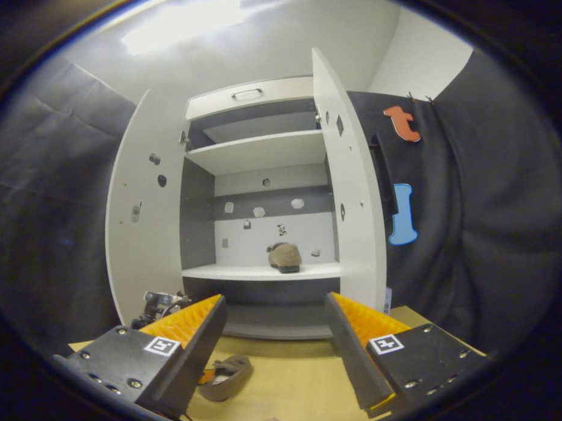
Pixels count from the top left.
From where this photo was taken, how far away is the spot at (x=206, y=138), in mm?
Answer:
765
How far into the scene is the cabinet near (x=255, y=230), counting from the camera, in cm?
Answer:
80.5
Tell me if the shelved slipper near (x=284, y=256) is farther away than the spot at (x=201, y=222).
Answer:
No.
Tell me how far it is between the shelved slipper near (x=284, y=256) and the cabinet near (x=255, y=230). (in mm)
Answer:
336
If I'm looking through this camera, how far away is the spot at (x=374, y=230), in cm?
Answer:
21.1
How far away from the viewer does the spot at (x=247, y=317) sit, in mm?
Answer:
537
